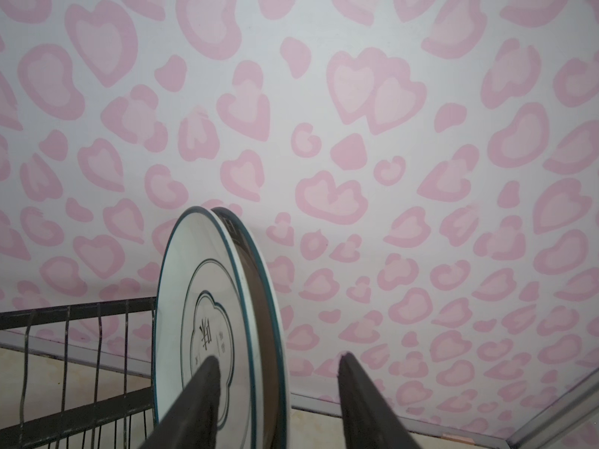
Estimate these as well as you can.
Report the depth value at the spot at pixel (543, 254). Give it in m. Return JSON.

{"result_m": 0.409}

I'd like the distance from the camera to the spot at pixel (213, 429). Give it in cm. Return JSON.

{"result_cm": 8.3}

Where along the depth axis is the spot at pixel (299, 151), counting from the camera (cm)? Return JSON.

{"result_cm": 32.2}

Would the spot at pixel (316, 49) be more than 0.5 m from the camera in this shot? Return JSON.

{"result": false}

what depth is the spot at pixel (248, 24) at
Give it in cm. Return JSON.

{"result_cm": 26.5}

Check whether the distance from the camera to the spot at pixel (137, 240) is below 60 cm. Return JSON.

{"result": true}

